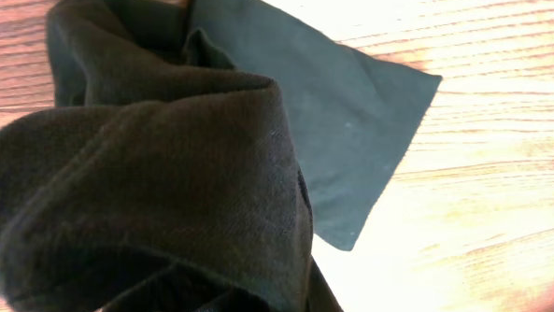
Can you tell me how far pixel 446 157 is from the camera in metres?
0.24

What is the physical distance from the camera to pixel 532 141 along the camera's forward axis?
24.9 centimetres

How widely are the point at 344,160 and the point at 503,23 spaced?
0.14m

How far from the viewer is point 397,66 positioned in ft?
0.65

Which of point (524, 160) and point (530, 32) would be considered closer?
point (530, 32)

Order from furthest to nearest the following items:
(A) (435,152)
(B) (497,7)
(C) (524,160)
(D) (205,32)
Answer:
(C) (524,160) > (A) (435,152) > (B) (497,7) > (D) (205,32)

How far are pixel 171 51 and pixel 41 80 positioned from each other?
7.2cm

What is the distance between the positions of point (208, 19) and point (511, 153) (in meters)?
0.26

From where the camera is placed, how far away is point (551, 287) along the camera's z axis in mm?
376

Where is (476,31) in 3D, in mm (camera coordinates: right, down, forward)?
(131, -82, 193)

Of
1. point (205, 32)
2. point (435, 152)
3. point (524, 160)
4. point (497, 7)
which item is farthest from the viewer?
point (524, 160)

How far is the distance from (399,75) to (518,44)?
0.289 ft

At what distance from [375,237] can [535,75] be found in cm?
17.8

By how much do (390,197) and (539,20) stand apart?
0.524ft

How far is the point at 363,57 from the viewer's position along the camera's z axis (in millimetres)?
190

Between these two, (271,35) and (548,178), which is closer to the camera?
(271,35)

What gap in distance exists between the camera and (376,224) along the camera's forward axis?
26.6 cm

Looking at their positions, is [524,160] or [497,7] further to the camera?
[524,160]

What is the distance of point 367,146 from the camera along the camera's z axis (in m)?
0.22

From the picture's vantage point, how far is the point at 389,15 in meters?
0.18

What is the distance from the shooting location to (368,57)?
190mm

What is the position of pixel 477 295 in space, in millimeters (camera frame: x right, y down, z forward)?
(241, 168, 355)

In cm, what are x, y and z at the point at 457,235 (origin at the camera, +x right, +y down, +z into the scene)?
(17.8, 7.9, 29.3)
